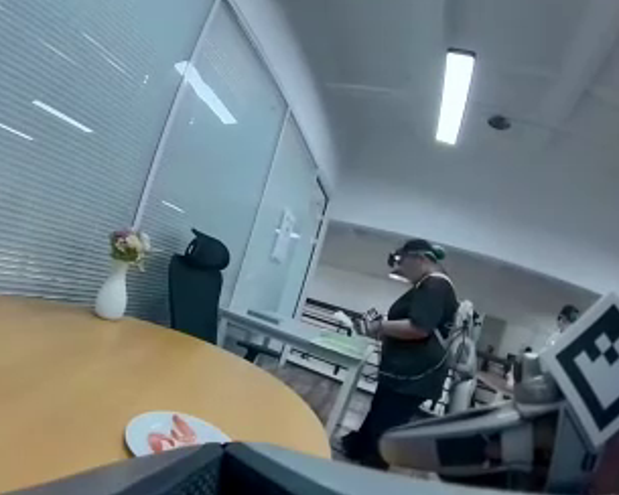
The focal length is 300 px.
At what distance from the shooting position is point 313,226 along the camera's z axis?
3.824 meters

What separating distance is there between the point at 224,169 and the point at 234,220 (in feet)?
1.159

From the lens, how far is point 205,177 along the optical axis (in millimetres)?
1567

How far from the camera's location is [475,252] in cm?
376.4

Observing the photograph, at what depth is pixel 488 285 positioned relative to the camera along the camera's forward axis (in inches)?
169.37

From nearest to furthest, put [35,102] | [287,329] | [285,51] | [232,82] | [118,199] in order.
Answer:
[35,102] → [118,199] → [232,82] → [287,329] → [285,51]

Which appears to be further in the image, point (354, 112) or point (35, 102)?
point (354, 112)

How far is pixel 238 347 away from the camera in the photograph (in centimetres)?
216.2

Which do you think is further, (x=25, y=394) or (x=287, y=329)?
(x=287, y=329)

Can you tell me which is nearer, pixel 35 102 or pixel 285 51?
pixel 35 102

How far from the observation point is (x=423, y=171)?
13.463ft

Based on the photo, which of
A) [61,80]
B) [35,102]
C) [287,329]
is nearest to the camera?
[35,102]

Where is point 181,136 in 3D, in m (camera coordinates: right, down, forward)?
(-0.572, -0.540, 1.324)

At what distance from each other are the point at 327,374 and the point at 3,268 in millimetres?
4072

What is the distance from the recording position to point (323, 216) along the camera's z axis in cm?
421.3

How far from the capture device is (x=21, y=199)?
652mm

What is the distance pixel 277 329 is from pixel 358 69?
286.9cm

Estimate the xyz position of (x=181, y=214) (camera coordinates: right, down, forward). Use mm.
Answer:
(-622, -179, 1424)

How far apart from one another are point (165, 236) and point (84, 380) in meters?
1.041

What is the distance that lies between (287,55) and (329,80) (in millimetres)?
1126

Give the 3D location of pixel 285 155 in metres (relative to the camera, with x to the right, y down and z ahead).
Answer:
(-0.180, -0.766, 2.535)

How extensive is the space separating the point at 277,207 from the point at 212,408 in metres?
2.191

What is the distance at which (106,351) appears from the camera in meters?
0.542
